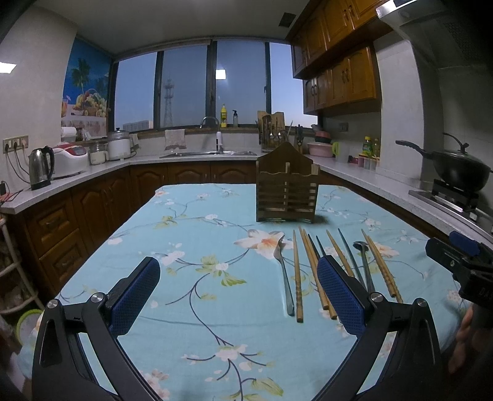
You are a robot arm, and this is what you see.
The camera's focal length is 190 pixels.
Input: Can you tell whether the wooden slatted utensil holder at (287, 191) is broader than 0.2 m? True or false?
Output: False
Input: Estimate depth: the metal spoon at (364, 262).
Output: About 0.268 m
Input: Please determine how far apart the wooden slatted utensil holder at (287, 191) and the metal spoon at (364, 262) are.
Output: About 0.227 m
